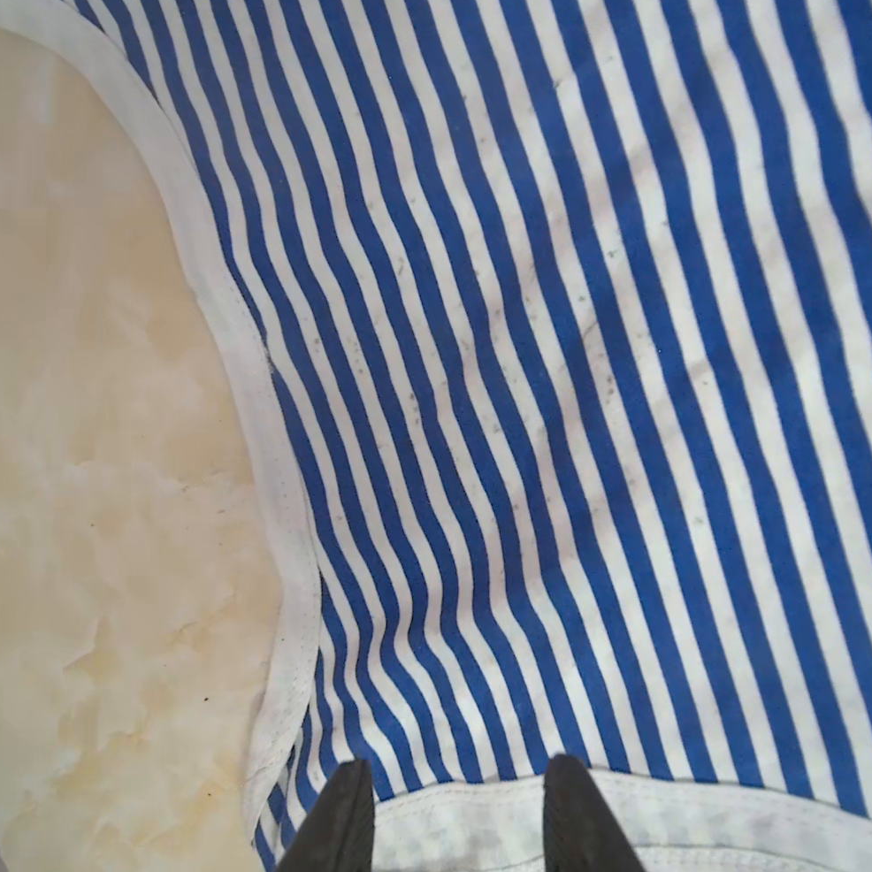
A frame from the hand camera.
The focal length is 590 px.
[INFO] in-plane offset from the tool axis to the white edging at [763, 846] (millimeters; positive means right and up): (75, -52)
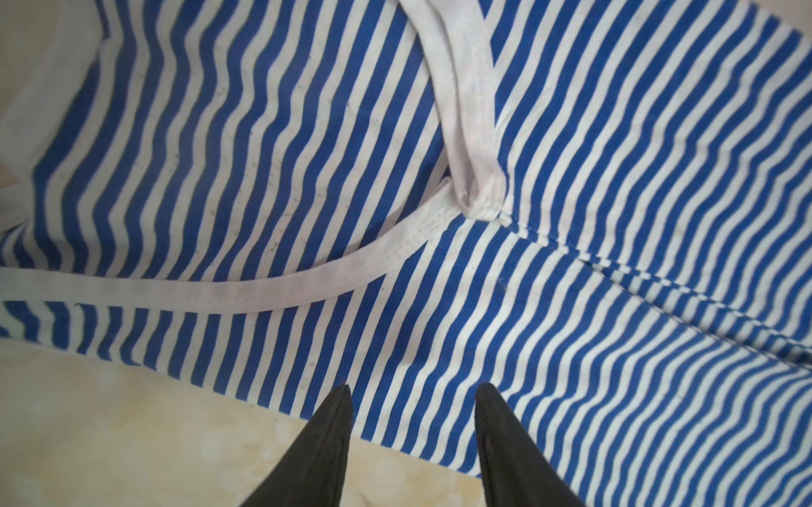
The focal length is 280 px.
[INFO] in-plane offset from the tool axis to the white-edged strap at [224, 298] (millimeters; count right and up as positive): (-78, 13)
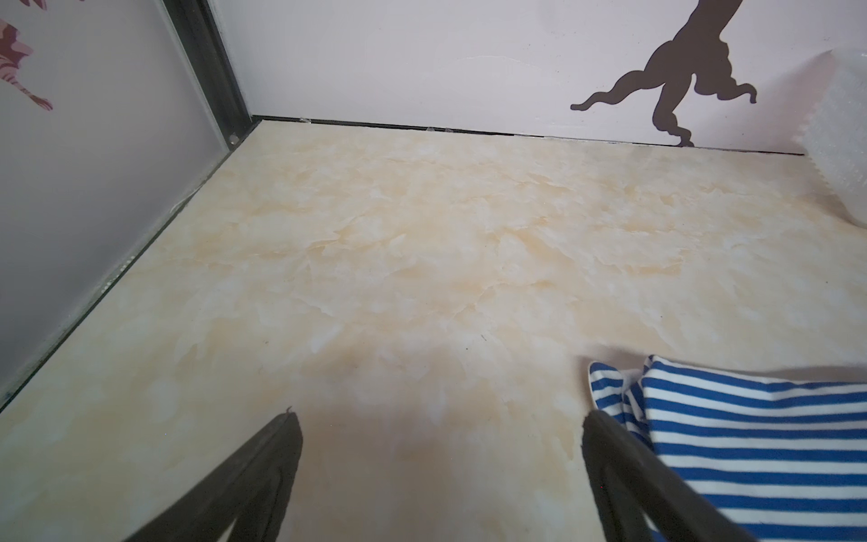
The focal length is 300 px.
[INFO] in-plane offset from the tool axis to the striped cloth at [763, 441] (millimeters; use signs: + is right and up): (182, -73)
